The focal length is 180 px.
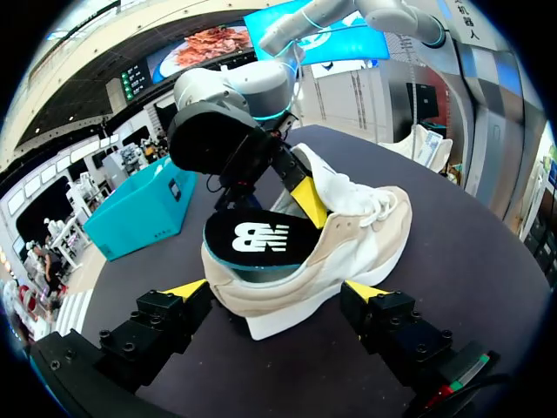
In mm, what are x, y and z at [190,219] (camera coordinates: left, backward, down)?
(217, -428, 16)

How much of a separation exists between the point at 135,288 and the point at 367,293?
0.403 meters

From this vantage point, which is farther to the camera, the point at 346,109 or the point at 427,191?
the point at 346,109

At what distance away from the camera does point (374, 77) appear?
201.8 centimetres

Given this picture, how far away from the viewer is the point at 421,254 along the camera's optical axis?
0.195m

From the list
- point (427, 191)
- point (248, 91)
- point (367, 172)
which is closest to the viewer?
point (248, 91)

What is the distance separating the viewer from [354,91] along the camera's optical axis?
2.959 m

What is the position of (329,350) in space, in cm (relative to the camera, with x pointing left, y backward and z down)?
(-5.4, -14.5, 14.0)

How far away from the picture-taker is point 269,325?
16.3 centimetres

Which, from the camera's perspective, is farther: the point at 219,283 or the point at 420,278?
the point at 420,278

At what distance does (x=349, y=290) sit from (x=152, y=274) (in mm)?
365

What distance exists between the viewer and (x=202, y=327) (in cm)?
19.5

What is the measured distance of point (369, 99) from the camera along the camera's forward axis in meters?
2.697

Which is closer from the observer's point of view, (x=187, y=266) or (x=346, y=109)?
(x=187, y=266)

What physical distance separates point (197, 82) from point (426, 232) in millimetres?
422

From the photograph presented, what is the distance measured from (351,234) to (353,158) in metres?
0.401

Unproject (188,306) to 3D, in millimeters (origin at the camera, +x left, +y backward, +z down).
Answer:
(44, -77, 47)

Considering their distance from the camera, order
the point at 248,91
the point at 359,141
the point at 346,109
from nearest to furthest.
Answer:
the point at 248,91
the point at 359,141
the point at 346,109

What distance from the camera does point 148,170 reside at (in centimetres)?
59.9

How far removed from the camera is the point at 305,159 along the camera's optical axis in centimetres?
14.5

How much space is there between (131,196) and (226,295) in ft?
1.099

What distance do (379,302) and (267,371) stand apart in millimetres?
157

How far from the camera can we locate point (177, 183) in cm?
45.9
